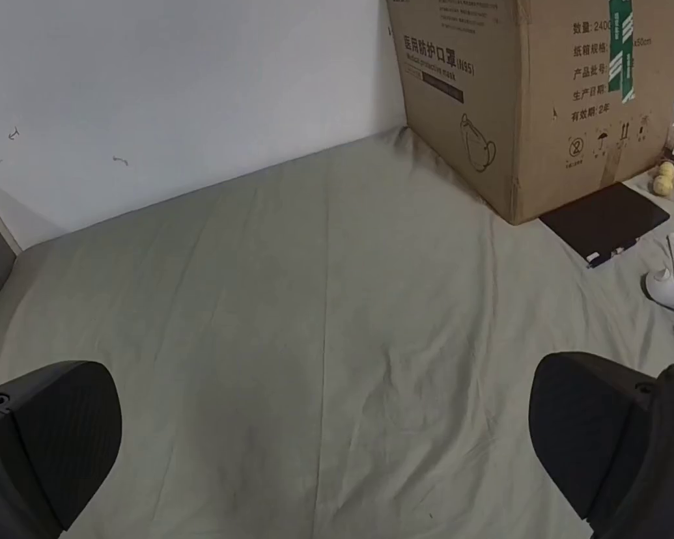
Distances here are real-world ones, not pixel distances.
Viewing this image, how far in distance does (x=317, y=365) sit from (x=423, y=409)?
0.573 ft

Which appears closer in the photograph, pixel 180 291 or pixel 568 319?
pixel 568 319

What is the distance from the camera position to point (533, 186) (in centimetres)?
64.3

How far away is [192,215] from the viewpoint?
980 millimetres

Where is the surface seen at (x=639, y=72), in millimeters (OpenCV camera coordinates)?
(634, -356, 519)

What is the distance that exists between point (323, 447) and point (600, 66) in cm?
77.4

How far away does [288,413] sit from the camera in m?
0.52

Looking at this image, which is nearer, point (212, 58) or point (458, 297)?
point (458, 297)

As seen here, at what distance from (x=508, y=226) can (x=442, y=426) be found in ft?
1.40

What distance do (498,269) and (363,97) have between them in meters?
0.72

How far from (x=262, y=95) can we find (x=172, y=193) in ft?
1.44

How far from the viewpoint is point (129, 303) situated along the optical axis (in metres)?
0.75

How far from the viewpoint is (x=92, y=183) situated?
1.02 meters

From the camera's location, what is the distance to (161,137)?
3.227 ft

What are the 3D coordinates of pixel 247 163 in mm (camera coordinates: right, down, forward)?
(-284, -329, 1107)

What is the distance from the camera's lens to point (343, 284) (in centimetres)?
68.4

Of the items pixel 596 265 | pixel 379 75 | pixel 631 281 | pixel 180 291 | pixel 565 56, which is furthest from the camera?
pixel 379 75

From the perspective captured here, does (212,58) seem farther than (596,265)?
Yes

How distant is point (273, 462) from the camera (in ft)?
1.53

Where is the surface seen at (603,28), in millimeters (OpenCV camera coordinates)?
(490, -391, 447)

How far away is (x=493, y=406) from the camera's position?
0.46 metres

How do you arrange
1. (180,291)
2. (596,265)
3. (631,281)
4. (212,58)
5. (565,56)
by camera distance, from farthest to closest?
1. (212,58)
2. (180,291)
3. (596,265)
4. (631,281)
5. (565,56)

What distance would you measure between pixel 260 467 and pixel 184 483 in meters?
0.12
